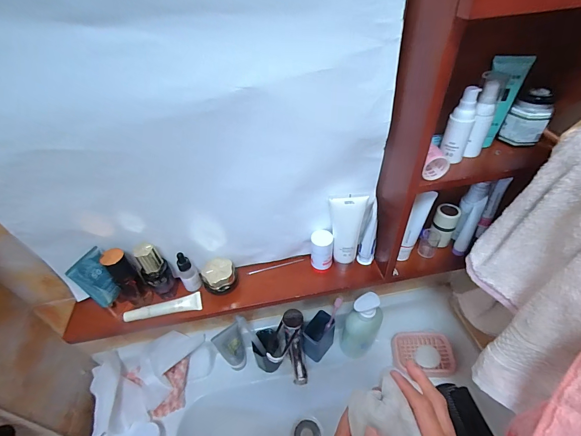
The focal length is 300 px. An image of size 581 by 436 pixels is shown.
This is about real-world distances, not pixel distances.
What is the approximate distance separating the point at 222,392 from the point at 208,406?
0.039 meters

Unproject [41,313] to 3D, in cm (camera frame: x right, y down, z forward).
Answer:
(-42.9, 16.4, 52.2)

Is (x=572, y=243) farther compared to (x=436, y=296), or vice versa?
(x=436, y=296)

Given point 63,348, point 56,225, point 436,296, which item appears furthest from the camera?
point 436,296

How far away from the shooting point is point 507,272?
0.377 m

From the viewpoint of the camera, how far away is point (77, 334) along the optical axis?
0.481 m

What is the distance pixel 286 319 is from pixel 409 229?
0.296 meters

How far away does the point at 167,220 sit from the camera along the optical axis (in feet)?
1.546

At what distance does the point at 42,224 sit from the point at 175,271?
191mm

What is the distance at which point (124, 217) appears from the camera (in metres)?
0.440

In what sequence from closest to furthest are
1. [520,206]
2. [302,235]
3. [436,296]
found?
[520,206]
[302,235]
[436,296]

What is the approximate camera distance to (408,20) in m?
0.333

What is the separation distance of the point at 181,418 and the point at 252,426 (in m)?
0.161

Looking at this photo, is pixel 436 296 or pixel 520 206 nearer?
pixel 520 206

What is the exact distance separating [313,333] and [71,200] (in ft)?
1.711

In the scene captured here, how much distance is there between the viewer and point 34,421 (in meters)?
0.504

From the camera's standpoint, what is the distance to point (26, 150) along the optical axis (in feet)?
1.080

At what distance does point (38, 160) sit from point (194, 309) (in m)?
0.292

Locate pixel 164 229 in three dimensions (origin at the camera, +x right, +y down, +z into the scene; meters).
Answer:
(-0.197, 0.018, 0.477)

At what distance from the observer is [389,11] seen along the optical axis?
0.320 m

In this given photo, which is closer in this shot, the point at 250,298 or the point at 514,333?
the point at 514,333

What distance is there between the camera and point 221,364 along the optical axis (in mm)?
712

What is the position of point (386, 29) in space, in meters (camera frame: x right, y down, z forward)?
(0.103, -0.204, 0.328)
